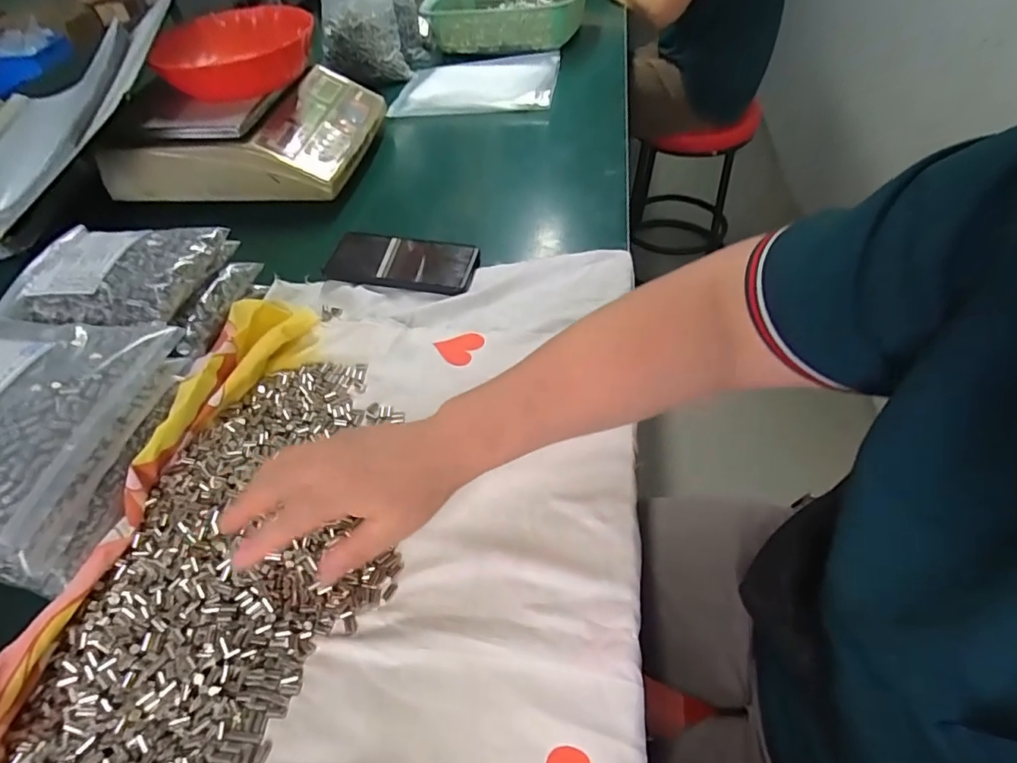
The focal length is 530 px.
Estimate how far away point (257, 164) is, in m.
0.680
